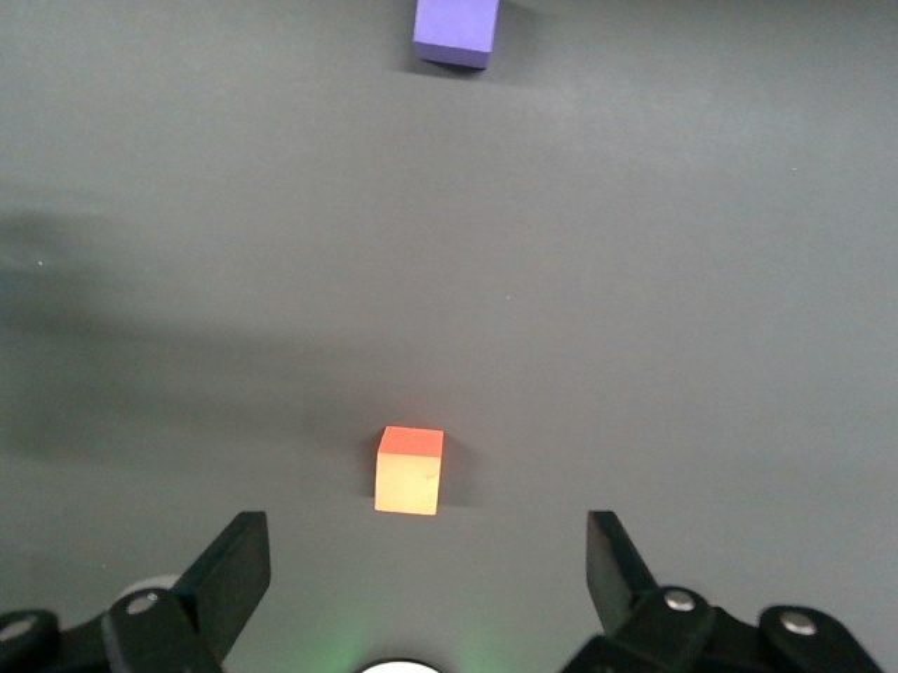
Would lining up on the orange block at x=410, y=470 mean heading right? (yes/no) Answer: no
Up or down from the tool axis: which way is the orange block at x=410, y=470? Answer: down
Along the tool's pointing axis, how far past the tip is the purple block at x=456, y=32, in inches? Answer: 11.3 in
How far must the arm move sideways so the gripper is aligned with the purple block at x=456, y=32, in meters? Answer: right by 0.017 m
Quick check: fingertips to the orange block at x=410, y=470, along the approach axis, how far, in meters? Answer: 0.343 m
